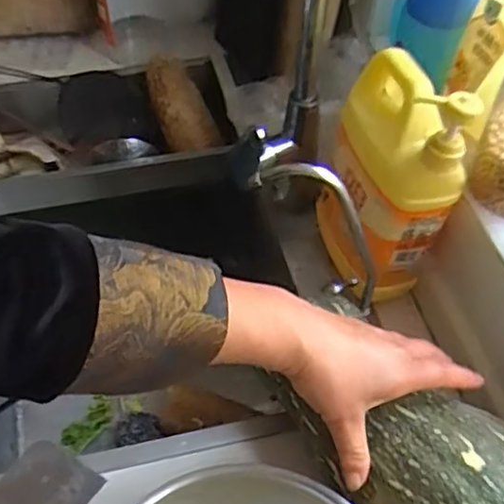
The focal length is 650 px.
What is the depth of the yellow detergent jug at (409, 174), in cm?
62.8
